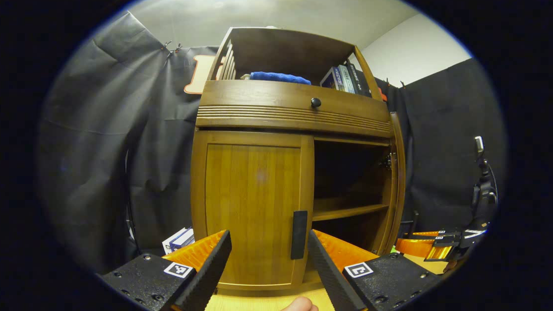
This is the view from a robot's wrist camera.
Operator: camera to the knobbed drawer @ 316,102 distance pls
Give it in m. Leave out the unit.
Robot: 0.345
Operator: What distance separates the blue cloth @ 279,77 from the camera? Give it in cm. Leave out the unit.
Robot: 39.1
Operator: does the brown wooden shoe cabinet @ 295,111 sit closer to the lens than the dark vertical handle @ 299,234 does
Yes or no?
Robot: no
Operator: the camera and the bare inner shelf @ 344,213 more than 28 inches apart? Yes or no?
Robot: no
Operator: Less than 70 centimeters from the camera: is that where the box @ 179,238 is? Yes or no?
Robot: yes
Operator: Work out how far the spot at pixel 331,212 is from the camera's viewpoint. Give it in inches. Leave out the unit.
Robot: 14.9
